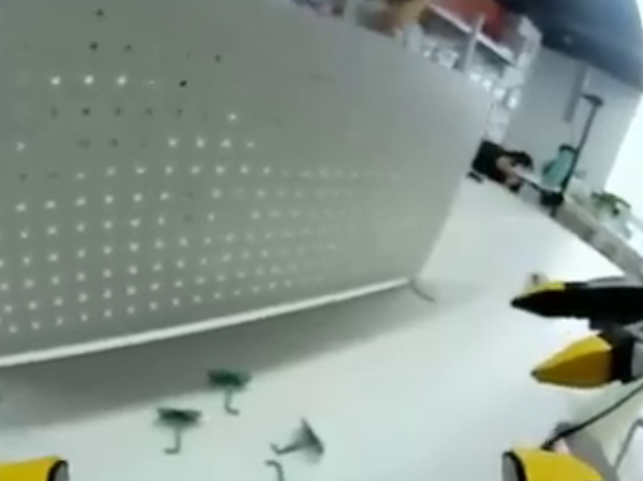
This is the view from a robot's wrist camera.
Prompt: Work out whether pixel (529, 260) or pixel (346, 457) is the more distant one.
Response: pixel (529, 260)

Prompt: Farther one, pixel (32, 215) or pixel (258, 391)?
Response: pixel (258, 391)

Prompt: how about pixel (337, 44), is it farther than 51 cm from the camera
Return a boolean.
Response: false

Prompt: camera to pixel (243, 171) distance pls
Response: 38.0 cm

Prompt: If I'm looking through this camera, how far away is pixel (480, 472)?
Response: 38.2 cm

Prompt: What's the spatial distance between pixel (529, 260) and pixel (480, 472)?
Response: 85.7 cm

